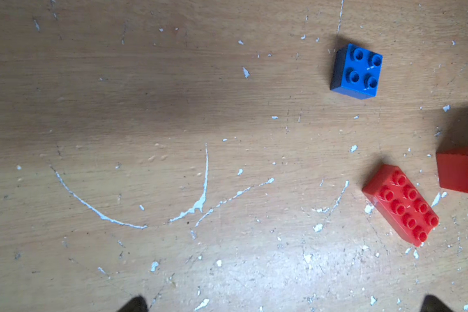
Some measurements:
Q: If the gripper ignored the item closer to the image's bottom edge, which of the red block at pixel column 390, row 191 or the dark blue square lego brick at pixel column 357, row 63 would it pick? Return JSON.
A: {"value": "the dark blue square lego brick"}
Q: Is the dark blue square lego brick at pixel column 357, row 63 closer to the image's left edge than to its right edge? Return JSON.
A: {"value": "no"}
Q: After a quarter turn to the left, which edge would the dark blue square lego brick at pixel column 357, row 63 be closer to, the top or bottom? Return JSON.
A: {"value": "top"}
